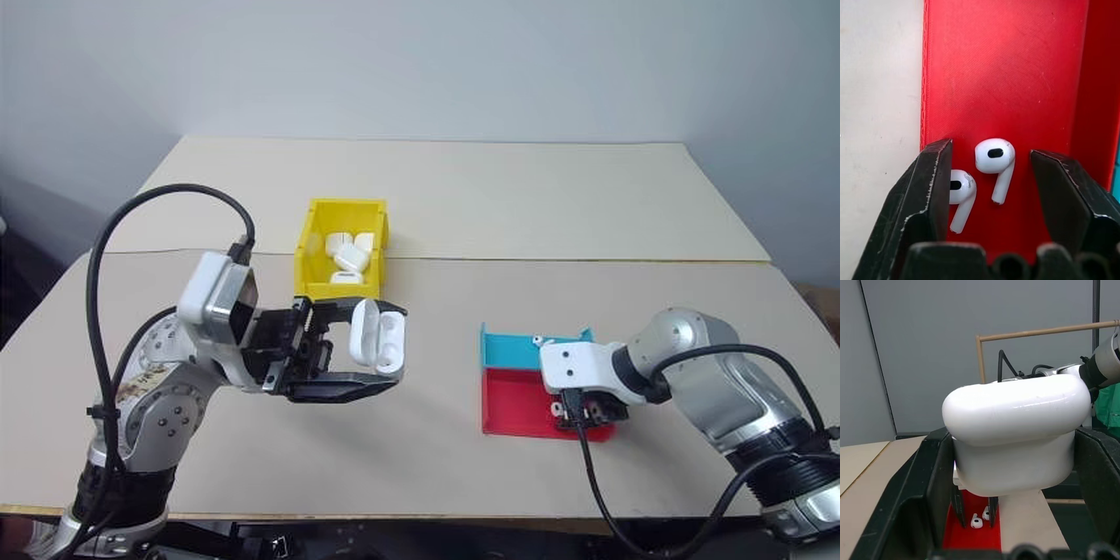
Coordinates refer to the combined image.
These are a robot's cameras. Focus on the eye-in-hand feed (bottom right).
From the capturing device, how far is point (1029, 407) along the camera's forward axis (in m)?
0.08

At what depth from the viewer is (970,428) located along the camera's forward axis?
77mm

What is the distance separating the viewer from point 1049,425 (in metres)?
0.08

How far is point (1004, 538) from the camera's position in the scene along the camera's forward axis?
30.7cm

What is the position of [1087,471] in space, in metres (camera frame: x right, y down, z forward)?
(0.039, 0.019, 0.081)

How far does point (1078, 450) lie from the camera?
9.0 cm

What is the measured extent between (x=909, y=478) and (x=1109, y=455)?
60 mm

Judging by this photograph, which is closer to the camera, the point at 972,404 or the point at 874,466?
the point at 972,404

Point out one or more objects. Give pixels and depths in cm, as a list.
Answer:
- white case (1015,431): 7.8 cm

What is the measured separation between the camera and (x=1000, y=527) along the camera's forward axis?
0.33 metres

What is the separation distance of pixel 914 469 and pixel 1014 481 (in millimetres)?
41

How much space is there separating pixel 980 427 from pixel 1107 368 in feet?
1.02

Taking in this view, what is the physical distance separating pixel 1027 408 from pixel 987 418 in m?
0.01

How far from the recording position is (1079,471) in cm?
8.8

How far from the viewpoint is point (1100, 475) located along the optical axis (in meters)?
0.07

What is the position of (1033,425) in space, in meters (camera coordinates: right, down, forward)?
(0.018, 0.002, 0.077)

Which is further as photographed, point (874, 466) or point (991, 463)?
point (874, 466)
